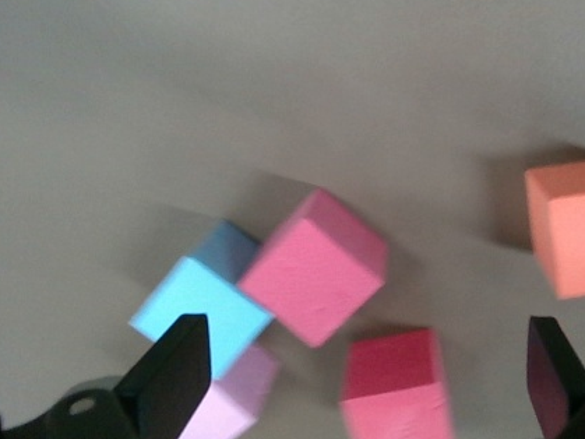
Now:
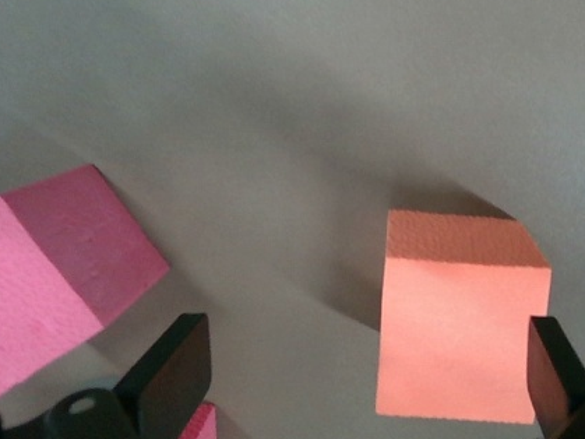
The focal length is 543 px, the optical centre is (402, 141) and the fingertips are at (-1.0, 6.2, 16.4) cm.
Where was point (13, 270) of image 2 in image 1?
[319, 261]
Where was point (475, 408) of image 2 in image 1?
out of view
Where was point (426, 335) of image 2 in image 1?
[581, 242]
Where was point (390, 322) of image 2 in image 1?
[554, 240]
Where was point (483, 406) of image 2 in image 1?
out of view
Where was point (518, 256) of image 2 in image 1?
out of view
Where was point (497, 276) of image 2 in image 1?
out of view
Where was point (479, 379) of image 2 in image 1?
out of view
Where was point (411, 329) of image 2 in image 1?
[569, 241]
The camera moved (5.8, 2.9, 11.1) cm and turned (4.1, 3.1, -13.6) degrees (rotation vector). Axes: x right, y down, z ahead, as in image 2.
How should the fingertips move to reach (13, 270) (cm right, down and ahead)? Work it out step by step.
Same point in image 1: (319, 261)
Lens distortion: small
Corrected for the turn = (319, 261) rotated by (-4.1, -3.1, 13.6) degrees = (256, 276)
Parallax in x = 256 - 13 = 243 px
Pixels from centre = 256 - 402 = -146 px
Depth = (focal length · move right - pixels from centre · move ahead) / parallax = (543 · 5.8 - (-146) · 11.1) / 243 = (3149.4 - (-1620.6)) / 243 = 4770 / 243 = 19.6 cm
Right of the camera ≈ -14.2 cm
Down from the camera ≈ 4.7 cm
From the fingertips = (right, down, depth) - fingertips = (-14.2, 4.7, 19.6) - (-1.0, 6.2, 16.4) = (-13.2, -1.5, 3.2) cm
Between the fingers? no
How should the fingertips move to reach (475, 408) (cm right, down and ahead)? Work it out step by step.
Same point in image 1: out of view, so can't triangulate
Depth ≈ 19.8 cm
Right of the camera = (x - centre x) · depth / focal length = (475 - 402) · 19.8 / 543 = 2.7 cm
Down from the camera = (y - centre y) · depth / focal length = (408 - 141) · 19.8 / 543 = 9.7 cm
From the fingertips = (right, down, depth) - fingertips = (2.7, 9.7, 19.8) - (-1.0, 6.2, 16.4) = (3.7, 3.5, 3.4) cm
Between the fingers? no
